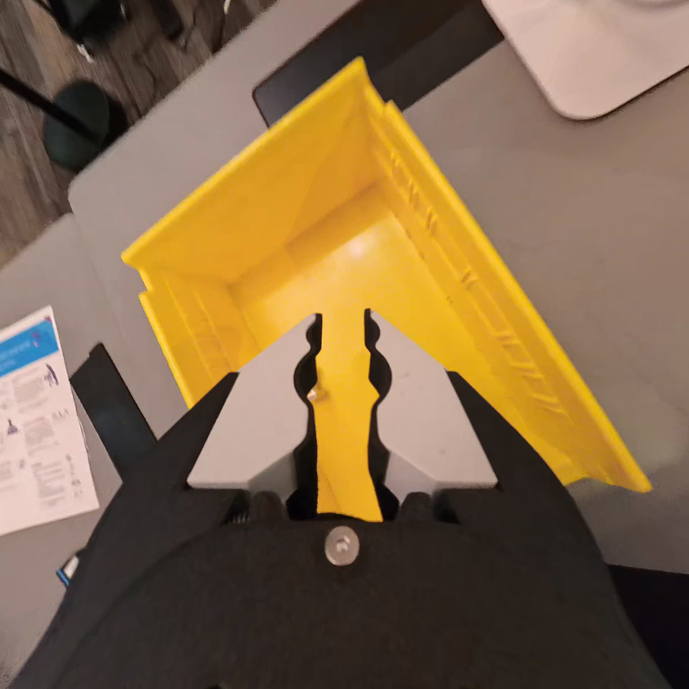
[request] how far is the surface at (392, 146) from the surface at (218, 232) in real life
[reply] About 14.8cm
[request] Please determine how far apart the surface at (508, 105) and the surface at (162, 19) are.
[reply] About 167.7cm
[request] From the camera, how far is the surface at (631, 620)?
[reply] About 20.9cm
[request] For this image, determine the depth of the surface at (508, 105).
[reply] About 24.6cm
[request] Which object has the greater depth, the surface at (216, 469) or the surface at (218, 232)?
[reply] The surface at (218, 232)
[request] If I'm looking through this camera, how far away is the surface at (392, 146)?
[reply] About 18.9cm
